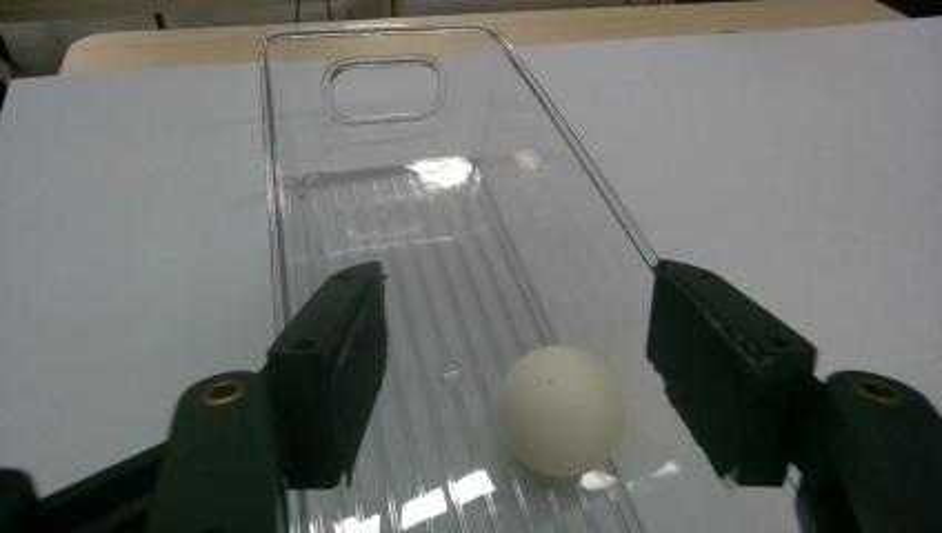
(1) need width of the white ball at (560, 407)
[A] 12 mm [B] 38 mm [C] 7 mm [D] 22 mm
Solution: B
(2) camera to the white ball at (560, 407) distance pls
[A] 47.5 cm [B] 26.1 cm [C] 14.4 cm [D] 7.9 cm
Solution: C
